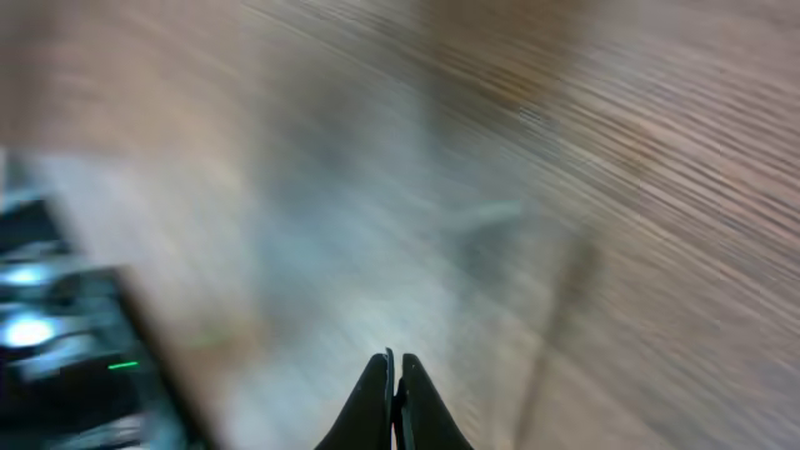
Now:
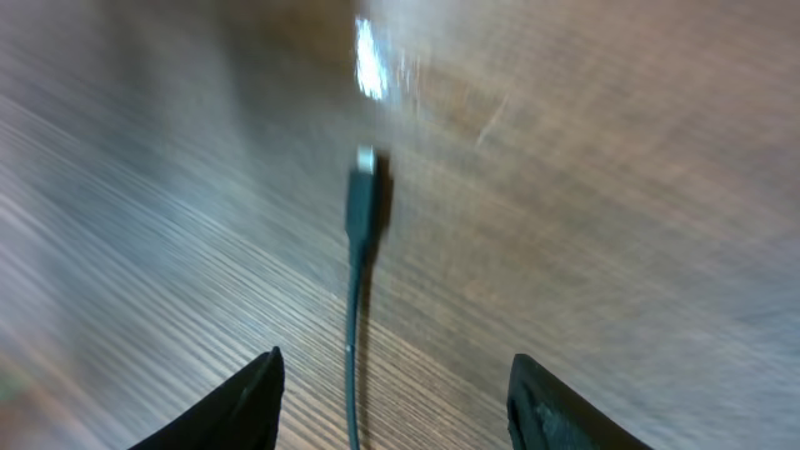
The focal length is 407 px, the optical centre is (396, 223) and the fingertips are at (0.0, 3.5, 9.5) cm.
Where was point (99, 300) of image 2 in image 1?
[289, 281]
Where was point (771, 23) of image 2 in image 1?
out of view
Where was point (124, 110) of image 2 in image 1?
[335, 134]
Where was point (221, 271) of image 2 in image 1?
[393, 269]
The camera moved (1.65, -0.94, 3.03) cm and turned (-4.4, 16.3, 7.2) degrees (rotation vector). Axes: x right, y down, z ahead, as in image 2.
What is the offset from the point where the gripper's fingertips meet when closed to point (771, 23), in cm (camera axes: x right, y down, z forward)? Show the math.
In image 1: out of view, so can't triangulate
Estimated depth: about 10.2 cm
Right of the camera = (x - centre x) * depth / focal length = (771 - 396) * 10.2 / 407 = 9.4 cm
Down from the camera = (y - centre y) * depth / focal length = (23 - 223) * 10.2 / 407 = -5.0 cm
Offset = (right, down, depth) - fingertips = (9.4, -5.0, 10.2) - (0.0, 3.5, 9.5) = (9.4, -8.5, 0.7) cm
Between the fingers? no
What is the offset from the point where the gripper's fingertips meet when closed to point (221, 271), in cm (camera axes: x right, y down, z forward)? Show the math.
In image 1: (393, 269)
Lens distortion: small
Corrected for the turn = (393, 269) rotated by (4.4, -16.3, -7.2) degrees = (279, 246)
Parallax in x = 279 - 221 = 58 px
Pixels from centre = 279 - 396 = -117 px
Depth = (focal length * move right - pixels from centre * move ahead) / parallax = (407 * 1.65 - (-117) * 3.03) / 58 = (671.55 - (-354.51)) / 58 = 1026.06 / 58 = 17.7 cm
Right of the camera = (x - centre x) * depth / focal length = (221 - 396) * 17.7 / 407 = -7.6 cm
Down from the camera = (y - centre y) * depth / focal length = (271 - 223) * 17.7 / 407 = 2.1 cm
Offset = (right, down, depth) - fingertips = (-7.6, 2.1, 17.7) - (0.0, 3.5, 9.5) = (-7.6, -1.4, 8.2) cm
Between the fingers? no
